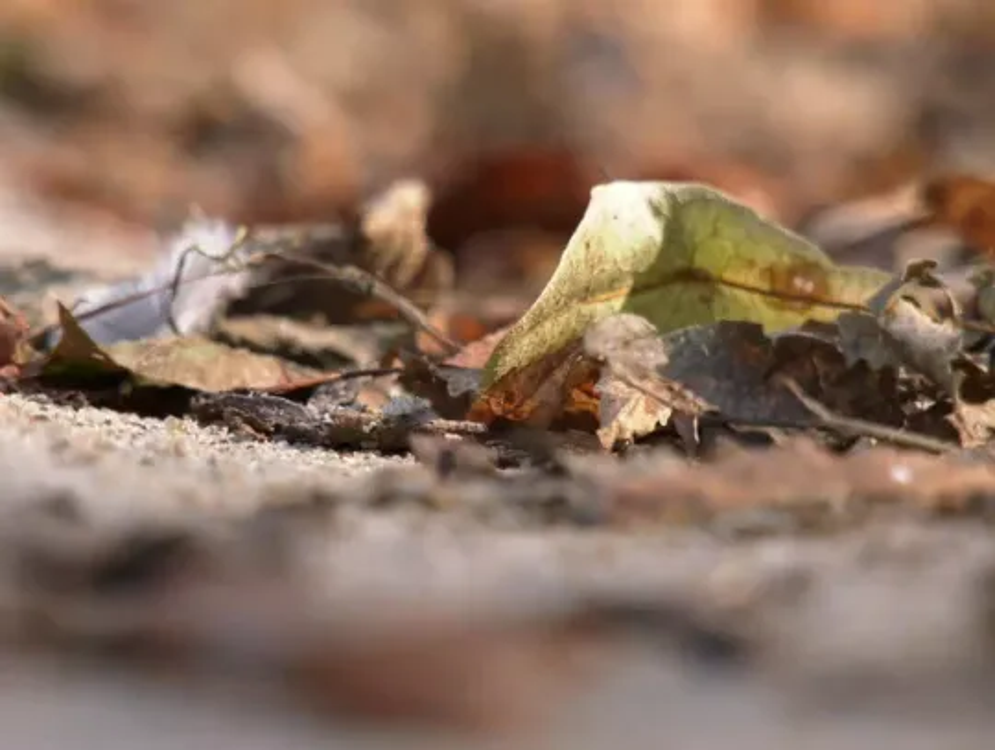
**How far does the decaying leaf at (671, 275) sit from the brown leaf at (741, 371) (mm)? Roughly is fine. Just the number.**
31

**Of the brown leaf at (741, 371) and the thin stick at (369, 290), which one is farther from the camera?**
thin stick

